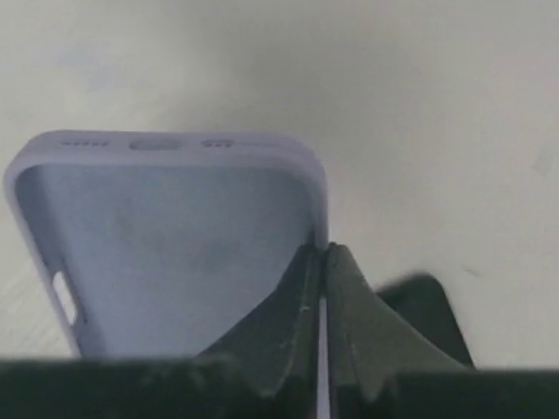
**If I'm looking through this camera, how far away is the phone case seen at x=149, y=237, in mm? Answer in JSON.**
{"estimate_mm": 158}

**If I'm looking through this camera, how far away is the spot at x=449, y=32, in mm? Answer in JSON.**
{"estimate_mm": 282}

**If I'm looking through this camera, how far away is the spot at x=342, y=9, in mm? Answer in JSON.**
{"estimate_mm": 277}

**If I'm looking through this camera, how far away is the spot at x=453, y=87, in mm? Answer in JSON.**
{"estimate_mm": 286}

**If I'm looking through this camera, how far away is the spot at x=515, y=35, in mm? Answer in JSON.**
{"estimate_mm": 285}

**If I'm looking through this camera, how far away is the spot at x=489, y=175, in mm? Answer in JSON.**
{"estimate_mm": 294}

